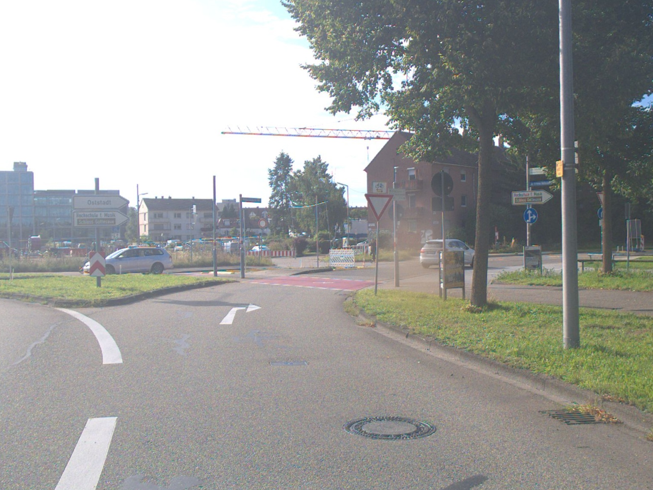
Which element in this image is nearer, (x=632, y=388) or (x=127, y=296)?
(x=632, y=388)

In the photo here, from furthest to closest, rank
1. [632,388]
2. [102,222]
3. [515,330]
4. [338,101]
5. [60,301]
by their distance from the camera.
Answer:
[102,222]
[60,301]
[338,101]
[515,330]
[632,388]

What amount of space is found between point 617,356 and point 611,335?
2.03 metres

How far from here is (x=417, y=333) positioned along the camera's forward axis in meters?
11.0

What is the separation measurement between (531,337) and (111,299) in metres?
11.9

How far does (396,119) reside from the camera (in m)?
17.0

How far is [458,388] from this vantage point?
7.37 metres

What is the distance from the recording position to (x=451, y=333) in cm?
1031

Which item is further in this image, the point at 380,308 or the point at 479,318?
the point at 380,308

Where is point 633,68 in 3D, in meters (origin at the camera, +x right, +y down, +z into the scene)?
(4.58, -2.51, 10.15)

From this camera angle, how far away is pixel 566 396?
6834 millimetres

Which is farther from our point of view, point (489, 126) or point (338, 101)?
point (338, 101)

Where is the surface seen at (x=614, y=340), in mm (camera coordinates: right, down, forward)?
(4071, 1292, 9681)

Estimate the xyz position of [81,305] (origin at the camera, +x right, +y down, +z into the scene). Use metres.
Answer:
(-6.27, 1.48, 17.73)

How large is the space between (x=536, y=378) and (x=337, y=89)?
9.57 metres

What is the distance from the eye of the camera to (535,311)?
13.3 metres

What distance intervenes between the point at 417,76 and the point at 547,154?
3.57 metres

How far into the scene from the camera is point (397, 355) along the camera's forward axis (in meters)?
9.65

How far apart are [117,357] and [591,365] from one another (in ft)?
20.2

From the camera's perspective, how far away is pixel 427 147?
16745mm

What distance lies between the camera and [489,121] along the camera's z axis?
1409cm

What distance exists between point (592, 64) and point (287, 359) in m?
6.92

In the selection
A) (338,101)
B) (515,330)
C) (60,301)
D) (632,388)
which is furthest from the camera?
(60,301)
